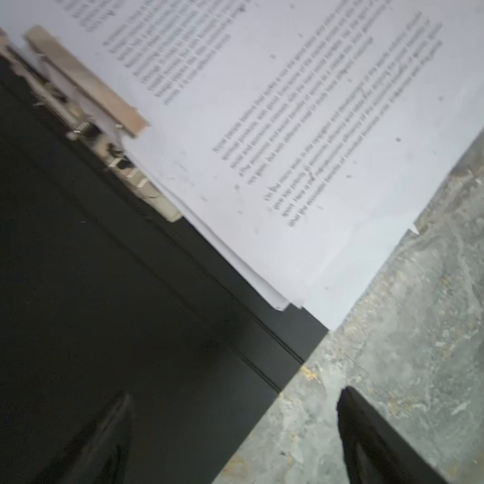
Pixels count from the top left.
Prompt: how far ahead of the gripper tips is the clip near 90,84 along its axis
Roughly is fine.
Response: 9cm

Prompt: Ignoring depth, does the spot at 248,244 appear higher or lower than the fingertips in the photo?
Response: higher

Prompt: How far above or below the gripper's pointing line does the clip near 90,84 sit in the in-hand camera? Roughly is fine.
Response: up 10cm

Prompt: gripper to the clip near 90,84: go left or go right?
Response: left

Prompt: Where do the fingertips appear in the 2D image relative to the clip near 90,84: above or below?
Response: below

